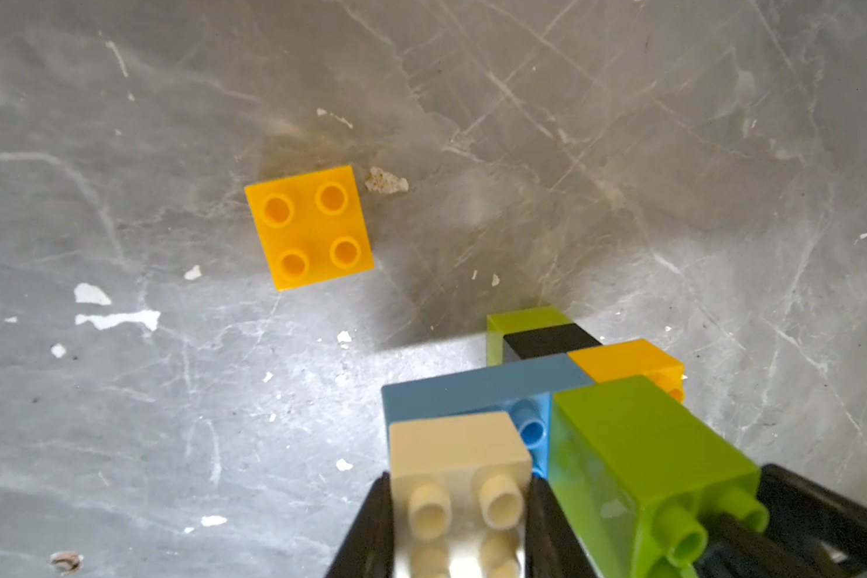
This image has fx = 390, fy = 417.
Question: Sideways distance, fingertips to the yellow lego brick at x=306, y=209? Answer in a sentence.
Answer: The left/right gap between the gripper fingers and the yellow lego brick at x=306, y=209 measures 4cm left.

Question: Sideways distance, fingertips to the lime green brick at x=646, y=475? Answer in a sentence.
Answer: The left/right gap between the gripper fingers and the lime green brick at x=646, y=475 measures 4cm right.

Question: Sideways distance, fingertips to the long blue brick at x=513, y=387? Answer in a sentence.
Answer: The left/right gap between the gripper fingers and the long blue brick at x=513, y=387 measures 2cm right.

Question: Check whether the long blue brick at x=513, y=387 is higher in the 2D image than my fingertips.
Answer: Yes.

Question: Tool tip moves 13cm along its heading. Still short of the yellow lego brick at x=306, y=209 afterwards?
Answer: no

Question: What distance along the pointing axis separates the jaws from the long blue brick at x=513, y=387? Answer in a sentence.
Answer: The forward offset of the long blue brick at x=513, y=387 from the gripper's fingertips along the gripper's pointing direction is 3cm.

